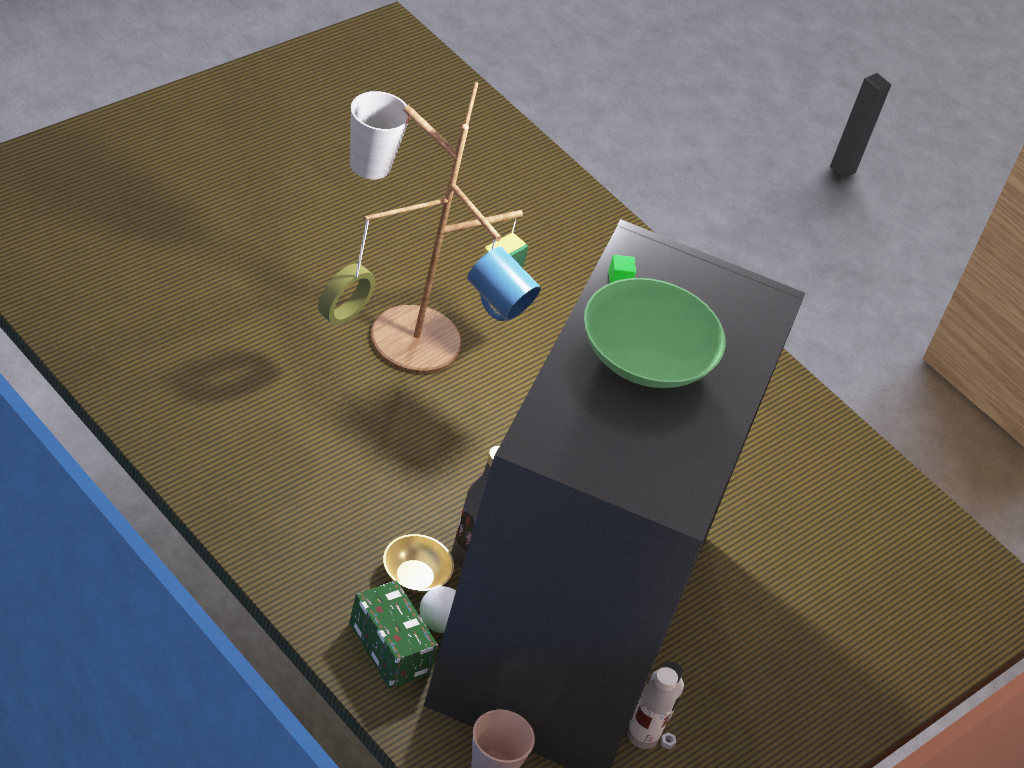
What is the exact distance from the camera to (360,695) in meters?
3.04

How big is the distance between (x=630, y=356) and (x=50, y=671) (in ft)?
3.32

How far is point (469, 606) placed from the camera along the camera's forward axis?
2.87 m

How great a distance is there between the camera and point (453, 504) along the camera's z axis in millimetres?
3315

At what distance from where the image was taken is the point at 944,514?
3501 mm

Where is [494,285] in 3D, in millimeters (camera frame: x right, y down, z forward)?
(-26, -145, 3207)

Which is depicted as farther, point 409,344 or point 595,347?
point 409,344

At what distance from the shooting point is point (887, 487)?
3.52 meters

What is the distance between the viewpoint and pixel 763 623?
327.2 cm

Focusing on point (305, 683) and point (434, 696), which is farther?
point (305, 683)

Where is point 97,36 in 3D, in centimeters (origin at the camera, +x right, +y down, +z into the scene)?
(-94.9, -79.6, 498.4)

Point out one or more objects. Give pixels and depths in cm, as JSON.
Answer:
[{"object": "bowl", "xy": [418, 563], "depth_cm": 321.8}]

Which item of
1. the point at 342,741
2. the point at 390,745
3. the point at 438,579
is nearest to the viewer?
the point at 390,745

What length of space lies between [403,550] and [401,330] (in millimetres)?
459

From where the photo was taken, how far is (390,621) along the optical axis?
305.1 cm

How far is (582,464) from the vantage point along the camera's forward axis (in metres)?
2.69

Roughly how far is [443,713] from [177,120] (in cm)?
128.5

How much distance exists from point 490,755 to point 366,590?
29.2cm
